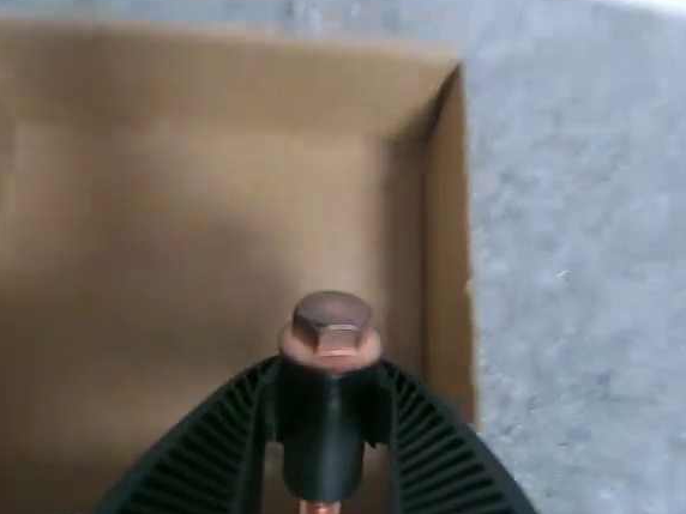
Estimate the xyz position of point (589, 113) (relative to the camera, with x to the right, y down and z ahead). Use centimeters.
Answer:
(10.4, -6.1, 22.8)

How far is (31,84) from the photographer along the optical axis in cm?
19.0

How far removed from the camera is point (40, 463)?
176mm

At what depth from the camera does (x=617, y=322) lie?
0.651 ft

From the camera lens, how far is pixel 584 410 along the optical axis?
188mm

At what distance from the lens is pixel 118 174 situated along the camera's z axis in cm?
20.9

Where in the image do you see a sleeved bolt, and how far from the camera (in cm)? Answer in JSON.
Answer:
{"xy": [331, 325], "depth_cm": 10.6}

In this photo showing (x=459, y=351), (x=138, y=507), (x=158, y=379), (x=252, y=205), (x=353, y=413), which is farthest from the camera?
(x=252, y=205)

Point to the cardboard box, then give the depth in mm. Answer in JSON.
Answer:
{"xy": [444, 222], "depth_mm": 184}

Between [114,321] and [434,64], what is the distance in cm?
13.9

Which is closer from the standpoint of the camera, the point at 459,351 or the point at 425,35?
the point at 459,351

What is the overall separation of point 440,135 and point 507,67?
6.6 cm

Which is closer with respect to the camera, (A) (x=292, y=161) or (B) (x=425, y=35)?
(A) (x=292, y=161)

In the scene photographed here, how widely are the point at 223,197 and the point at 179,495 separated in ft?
0.46

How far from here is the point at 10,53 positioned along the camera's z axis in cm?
17.6

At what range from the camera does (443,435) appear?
0.10m

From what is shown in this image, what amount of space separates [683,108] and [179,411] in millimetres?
236

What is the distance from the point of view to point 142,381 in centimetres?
18.5

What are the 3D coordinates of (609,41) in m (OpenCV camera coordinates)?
(0.118, -0.096, 0.241)
